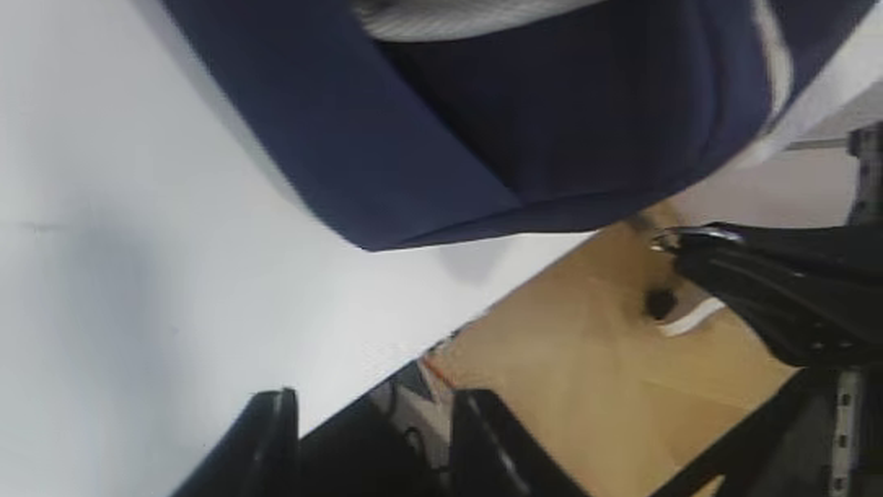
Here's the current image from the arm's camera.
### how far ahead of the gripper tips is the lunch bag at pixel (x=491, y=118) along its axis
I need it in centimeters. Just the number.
13.3

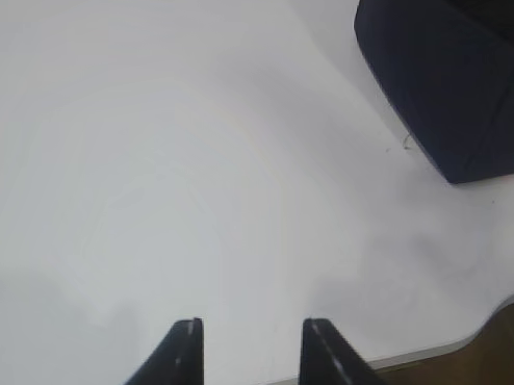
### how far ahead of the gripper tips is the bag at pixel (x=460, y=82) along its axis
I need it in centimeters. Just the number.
26.6

